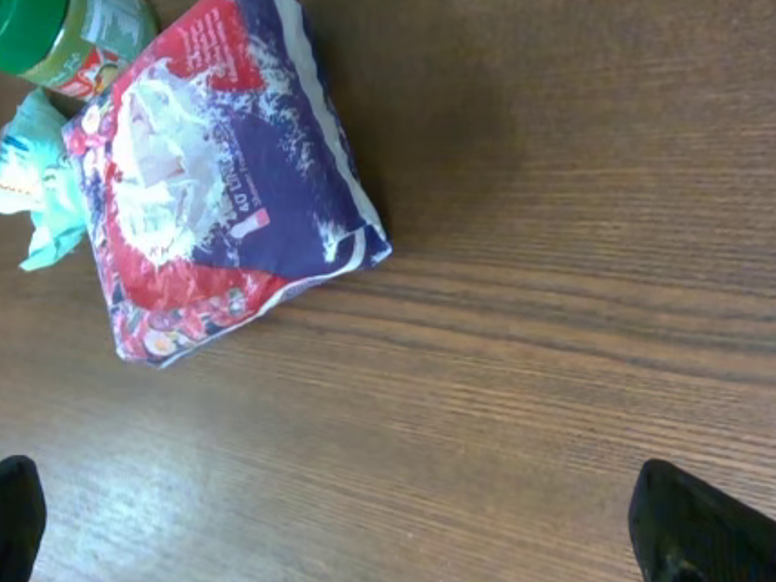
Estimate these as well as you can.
Query: Estimate the distance between the fingertips and the green-lidded jar @ column 48, row 22. Round it. Say it as you would aloud.
Result: Twenty-seven centimetres
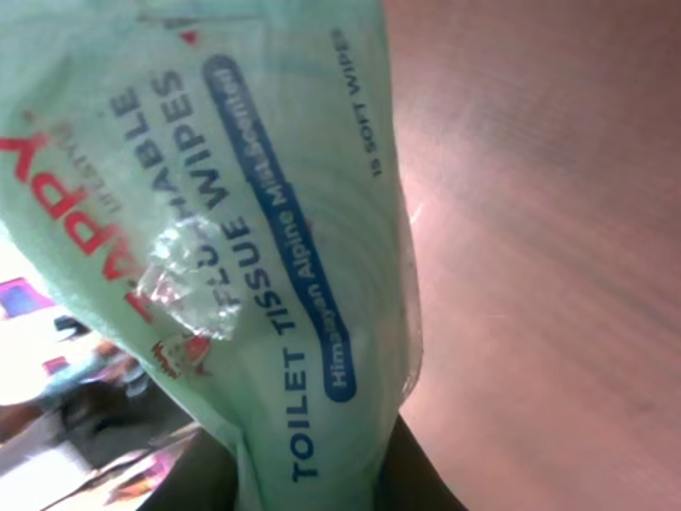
Query: Estimate the distance between the fingertips and the green packet @ column 156, row 132. Round it. Say it as you would aloud.
Result: Six centimetres
